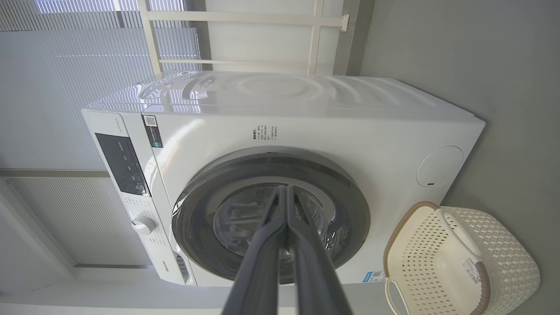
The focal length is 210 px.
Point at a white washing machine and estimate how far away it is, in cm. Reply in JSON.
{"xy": [208, 136], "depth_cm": 36.4}
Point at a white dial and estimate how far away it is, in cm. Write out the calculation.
Location: (142, 223)
Endpoints: (135, 217), (151, 232)
Apparent span = √((151 − 135)² + (232 − 217)²) = 22 px
True span ≈ 4.6 cm
Depth = focal length × true span ÷ apparent span = 210 × 4.6 ÷ 22 = 43.9 cm
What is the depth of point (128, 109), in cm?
35.9
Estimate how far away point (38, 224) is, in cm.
140.0
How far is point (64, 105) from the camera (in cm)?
107.1
